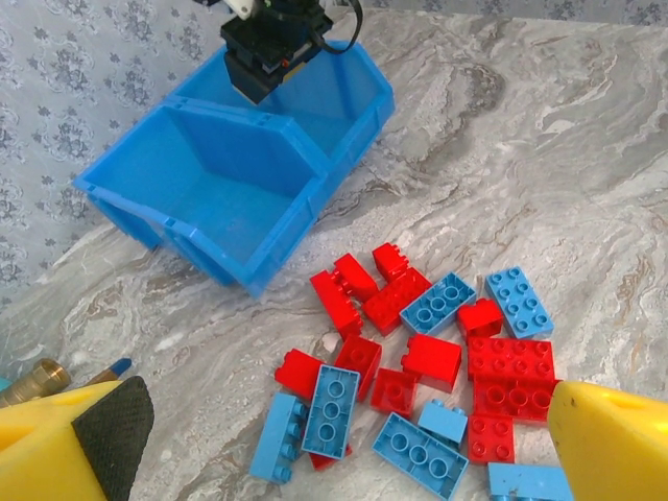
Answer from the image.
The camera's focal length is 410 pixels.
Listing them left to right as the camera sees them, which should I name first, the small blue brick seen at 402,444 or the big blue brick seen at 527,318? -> the small blue brick
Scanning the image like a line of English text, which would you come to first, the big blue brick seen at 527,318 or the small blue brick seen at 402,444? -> the small blue brick
